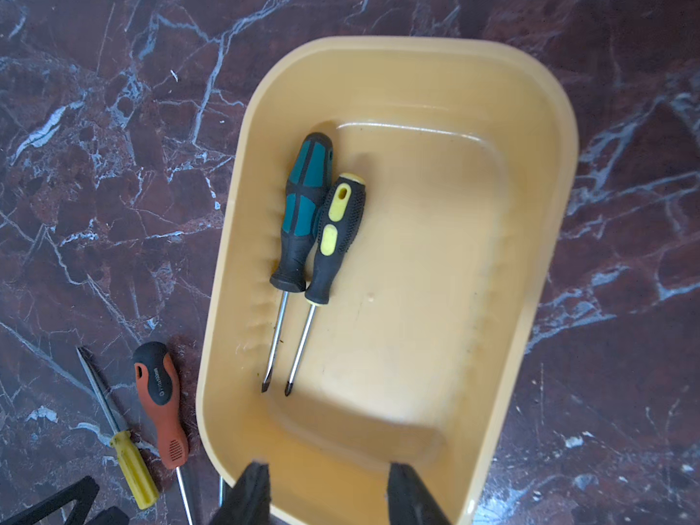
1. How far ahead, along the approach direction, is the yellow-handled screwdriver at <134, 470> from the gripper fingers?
136 mm
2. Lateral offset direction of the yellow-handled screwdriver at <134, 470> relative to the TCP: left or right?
left
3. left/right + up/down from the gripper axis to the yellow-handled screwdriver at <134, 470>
left: 176 mm, then down: 184 mm
